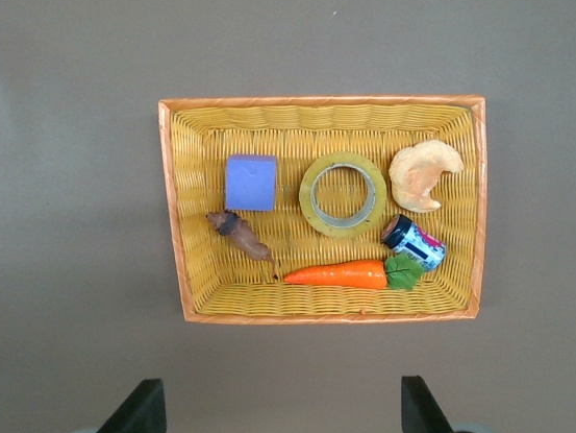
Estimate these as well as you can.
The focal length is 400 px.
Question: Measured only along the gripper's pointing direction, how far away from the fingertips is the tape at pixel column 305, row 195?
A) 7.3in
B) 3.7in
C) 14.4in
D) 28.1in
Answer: C

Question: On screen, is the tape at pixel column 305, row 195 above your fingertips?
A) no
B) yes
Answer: B

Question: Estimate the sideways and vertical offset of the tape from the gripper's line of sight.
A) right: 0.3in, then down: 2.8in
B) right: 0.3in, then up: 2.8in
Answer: B

